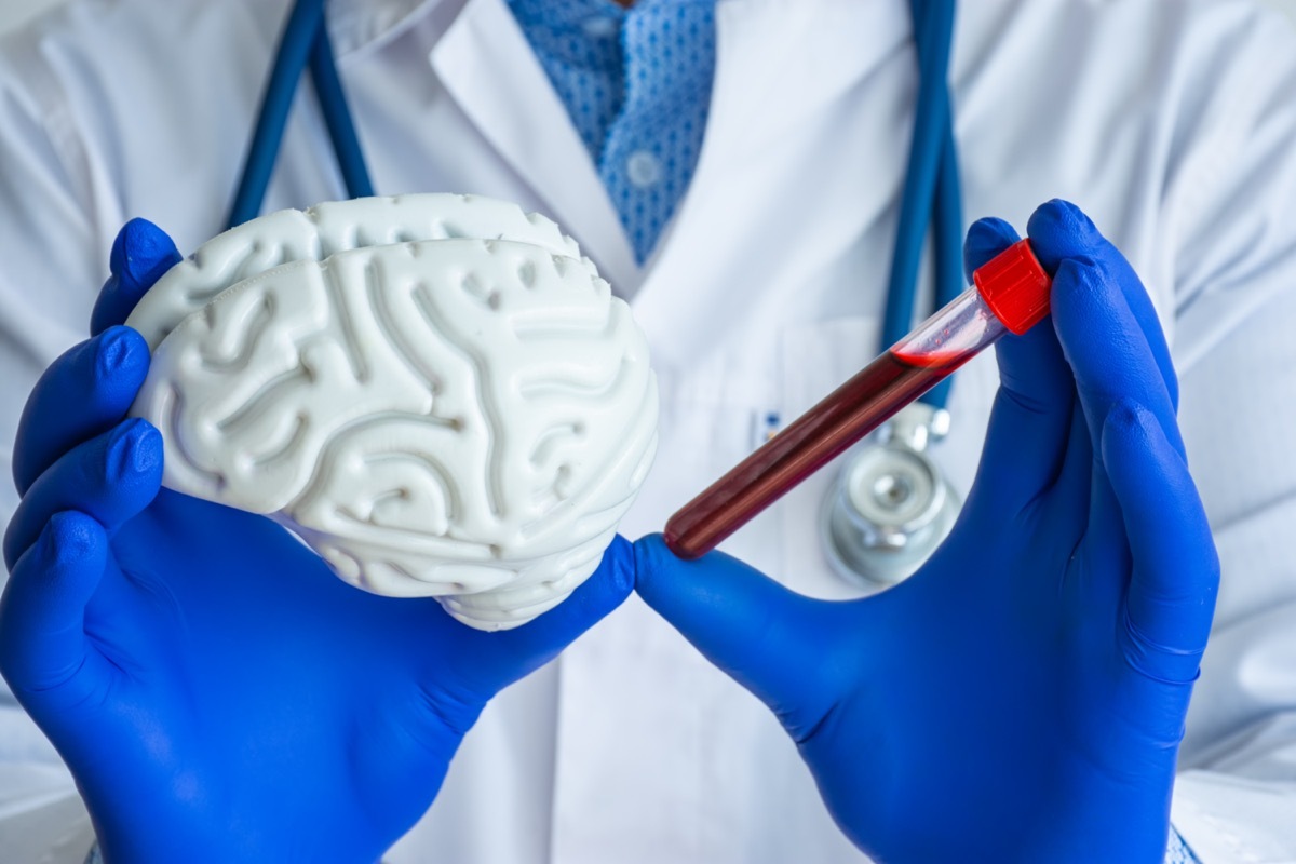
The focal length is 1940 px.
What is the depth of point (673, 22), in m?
0.645
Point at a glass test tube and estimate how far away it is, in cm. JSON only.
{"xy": [867, 397], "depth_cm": 46.0}
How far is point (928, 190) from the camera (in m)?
0.606
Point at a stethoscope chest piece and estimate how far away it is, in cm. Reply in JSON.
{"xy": [890, 502], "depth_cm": 56.1}
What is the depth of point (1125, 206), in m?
0.622
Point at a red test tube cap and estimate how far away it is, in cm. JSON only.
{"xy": [1015, 286], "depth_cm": 45.5}
